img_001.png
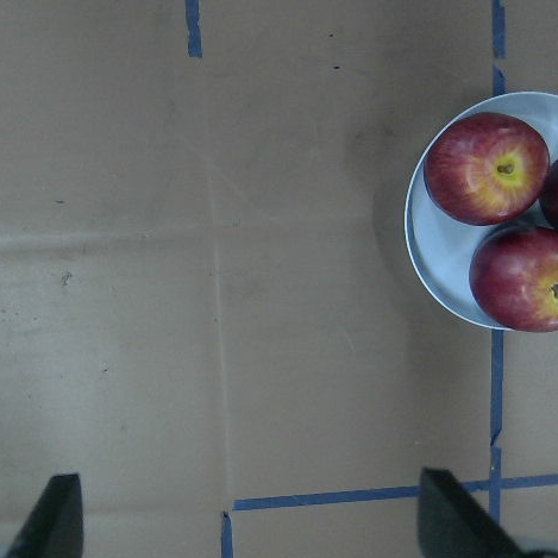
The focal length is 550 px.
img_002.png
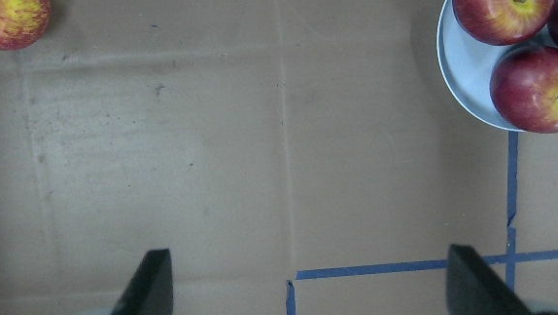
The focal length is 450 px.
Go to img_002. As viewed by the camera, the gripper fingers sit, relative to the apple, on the right.
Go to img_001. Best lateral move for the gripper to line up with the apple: right.
